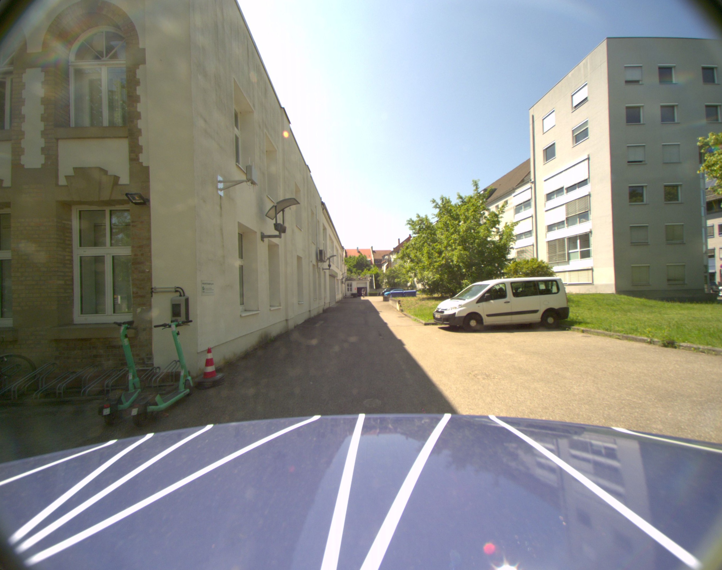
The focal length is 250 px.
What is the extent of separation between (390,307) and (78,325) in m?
19.1

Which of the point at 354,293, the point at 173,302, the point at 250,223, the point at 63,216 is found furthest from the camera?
the point at 354,293

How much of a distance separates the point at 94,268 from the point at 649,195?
31.5 meters

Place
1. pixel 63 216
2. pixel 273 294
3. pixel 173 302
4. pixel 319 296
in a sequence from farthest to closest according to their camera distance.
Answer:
pixel 319 296 → pixel 273 294 → pixel 63 216 → pixel 173 302

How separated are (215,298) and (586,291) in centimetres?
2739

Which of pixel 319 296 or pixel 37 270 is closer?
pixel 37 270

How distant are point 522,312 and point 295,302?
355 inches

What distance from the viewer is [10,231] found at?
5.17 m

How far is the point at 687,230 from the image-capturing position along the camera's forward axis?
1928cm

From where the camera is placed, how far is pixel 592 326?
28.9 feet

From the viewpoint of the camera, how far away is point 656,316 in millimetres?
11448

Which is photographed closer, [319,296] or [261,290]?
[261,290]

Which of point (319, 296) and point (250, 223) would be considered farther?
point (319, 296)

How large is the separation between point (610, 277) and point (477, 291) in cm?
1790

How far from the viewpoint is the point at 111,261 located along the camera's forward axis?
188 inches

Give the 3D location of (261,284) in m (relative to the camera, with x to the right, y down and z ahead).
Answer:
(-3.01, -0.11, 7.54)

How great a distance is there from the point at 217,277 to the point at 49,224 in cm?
284

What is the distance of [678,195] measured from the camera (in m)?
19.4

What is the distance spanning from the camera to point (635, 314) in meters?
12.1

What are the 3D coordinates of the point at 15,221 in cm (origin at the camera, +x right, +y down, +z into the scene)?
(-613, -118, 448)

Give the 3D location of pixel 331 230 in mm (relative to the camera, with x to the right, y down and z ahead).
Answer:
(-3335, -6084, 27009)

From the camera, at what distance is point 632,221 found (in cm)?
1927

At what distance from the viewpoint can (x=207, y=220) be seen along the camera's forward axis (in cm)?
489
